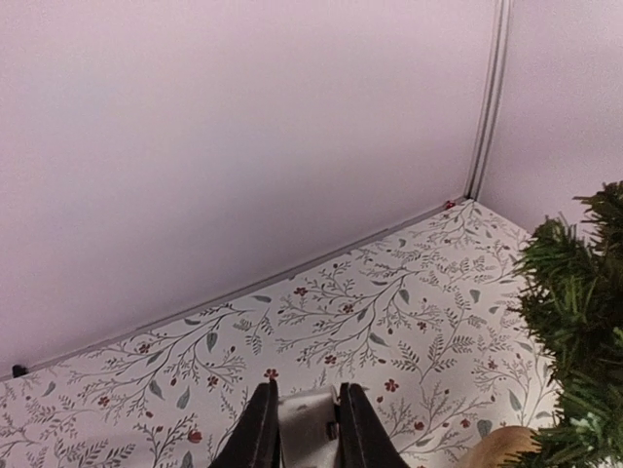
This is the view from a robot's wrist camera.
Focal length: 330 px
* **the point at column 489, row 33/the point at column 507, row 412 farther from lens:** The point at column 489, row 33
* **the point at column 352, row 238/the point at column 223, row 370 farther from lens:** The point at column 352, row 238
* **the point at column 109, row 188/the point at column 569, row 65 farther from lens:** The point at column 569, row 65
